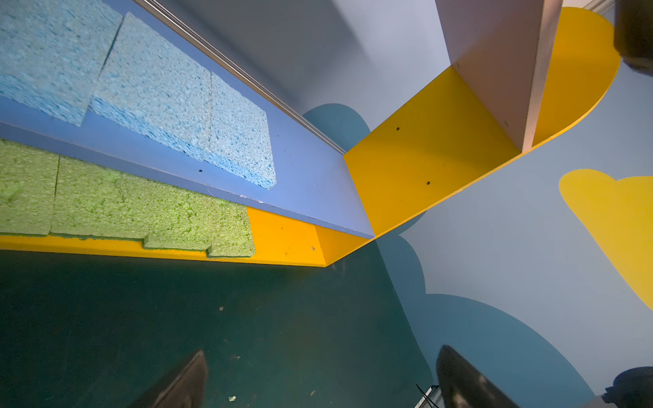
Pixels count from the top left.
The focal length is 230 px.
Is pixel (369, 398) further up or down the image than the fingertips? In the image, pixel (369, 398) appears further down.
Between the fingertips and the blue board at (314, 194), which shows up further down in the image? In the image, the fingertips appear further down.
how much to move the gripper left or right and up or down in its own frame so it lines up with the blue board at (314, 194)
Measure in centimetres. It's 0.7 centimetres left and 2.4 centimetres down in the gripper's frame.
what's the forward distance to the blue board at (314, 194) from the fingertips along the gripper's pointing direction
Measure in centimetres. The blue board at (314, 194) is 25.2 centimetres ahead.
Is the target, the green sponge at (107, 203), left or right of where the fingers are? Left for the green sponge at (107, 203).
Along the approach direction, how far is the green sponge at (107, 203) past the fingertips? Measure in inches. Roughly 6.1 inches ahead of the tips.
